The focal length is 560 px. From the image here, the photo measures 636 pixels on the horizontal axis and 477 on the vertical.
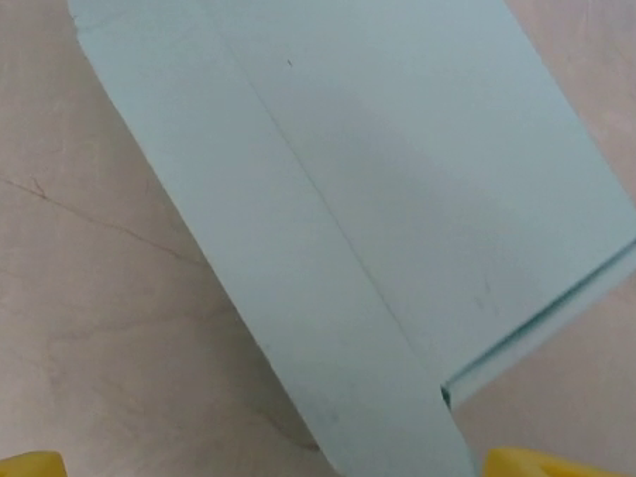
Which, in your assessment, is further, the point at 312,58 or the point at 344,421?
the point at 312,58

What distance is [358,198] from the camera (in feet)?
0.55

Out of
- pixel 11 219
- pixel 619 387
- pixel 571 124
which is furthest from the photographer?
pixel 619 387

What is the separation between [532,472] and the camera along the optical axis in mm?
80

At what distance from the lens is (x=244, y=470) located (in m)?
0.18

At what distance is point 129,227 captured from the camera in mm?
186

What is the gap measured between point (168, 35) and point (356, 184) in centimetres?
7.0

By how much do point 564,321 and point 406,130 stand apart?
0.261 ft

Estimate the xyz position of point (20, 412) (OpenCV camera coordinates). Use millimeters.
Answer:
(-92, 54, 161)

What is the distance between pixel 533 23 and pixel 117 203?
0.20 meters

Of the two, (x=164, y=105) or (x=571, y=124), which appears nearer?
(x=164, y=105)

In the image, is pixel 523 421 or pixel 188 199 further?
pixel 523 421

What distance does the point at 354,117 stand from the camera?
17.5cm

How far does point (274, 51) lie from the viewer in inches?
6.80

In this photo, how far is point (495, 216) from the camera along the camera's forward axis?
7.24 inches

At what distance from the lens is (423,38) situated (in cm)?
19.2

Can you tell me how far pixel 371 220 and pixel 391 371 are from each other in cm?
4.5

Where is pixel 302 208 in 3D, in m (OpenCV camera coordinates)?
(-0.005, -0.009, 0.161)

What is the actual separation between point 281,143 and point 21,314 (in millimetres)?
99

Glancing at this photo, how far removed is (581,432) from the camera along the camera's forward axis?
226 mm

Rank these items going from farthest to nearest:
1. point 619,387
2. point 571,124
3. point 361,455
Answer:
1. point 619,387
2. point 571,124
3. point 361,455

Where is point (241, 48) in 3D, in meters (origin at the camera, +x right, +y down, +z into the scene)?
(-0.023, -0.057, 0.169)

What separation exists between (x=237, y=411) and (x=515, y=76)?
0.491 feet
